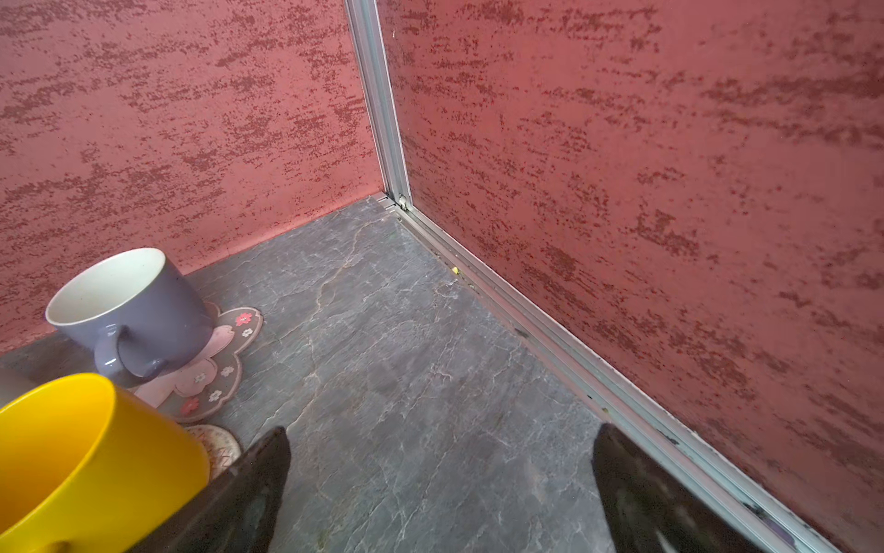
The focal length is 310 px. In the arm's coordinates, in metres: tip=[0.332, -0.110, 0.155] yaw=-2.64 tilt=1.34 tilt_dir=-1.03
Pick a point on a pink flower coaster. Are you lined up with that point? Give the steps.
Pink flower coaster: at (215, 378)
Spot straight below the gripper: (467, 551)
Offset right in the picture: about -0.227 m
Offset up in the picture: about 0.123 m
Picture right, in the arm's axes = (cos(yaw), sin(yaw)) = (cos(-2.64), sin(-2.64)) = (-0.877, -0.481)
Picture up, in the arm's axes = (-sin(yaw), cos(yaw)) = (0.481, -0.877)
Move = offset right * picture right + offset up * picture up = -0.227 * (-0.877, -0.481) + 0.123 * (0.481, -0.877) = (0.258, 0.001) m
Goal = tip + move = (0.332, -0.110) + (0.258, 0.001) = (0.590, -0.109) m
Distance to move = sqrt(0.258^2 + 0.001^2) = 0.258 m
Lined up (within 0.02 m)? 0.258 >= 0.02, so no
